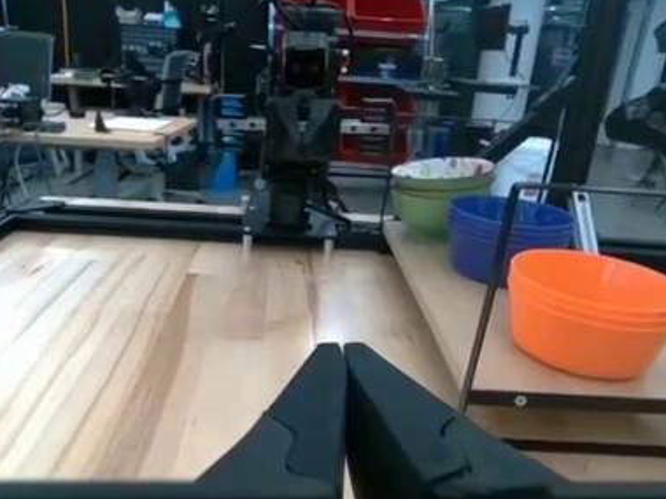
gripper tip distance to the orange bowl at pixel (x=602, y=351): 33.4 cm
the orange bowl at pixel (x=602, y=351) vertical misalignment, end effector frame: 12.1 cm down
